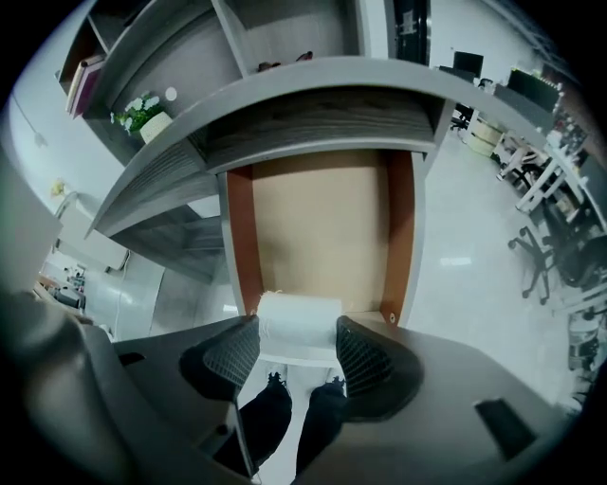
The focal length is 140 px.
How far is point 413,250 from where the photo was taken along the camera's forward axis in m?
0.110

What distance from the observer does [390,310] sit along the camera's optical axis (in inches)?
5.92

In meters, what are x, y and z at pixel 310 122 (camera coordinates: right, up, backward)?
(0.006, 0.085, -0.081)

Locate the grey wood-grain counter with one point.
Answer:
(312,89)

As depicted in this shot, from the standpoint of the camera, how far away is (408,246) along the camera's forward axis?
118mm

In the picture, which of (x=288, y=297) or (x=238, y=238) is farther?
(x=238, y=238)

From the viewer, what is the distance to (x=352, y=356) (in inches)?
2.64

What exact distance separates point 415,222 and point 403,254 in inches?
1.47

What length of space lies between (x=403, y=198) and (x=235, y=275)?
0.625ft

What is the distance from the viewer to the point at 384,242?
16.0 cm

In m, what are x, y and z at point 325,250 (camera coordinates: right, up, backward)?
(0.030, -0.007, -0.172)

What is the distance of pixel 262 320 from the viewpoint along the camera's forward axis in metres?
0.094

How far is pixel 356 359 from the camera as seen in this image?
0.209ft

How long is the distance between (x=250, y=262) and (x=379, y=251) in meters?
0.159

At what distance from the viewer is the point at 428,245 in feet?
1.038

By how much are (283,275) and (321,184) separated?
0.125 metres

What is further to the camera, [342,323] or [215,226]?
[215,226]

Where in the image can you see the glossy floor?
[456, 276]

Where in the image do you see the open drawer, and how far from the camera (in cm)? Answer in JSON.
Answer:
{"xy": [322, 219], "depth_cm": 16.4}

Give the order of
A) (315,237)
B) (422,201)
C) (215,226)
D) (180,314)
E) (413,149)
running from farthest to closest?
(180,314) → (215,226) → (315,237) → (422,201) → (413,149)
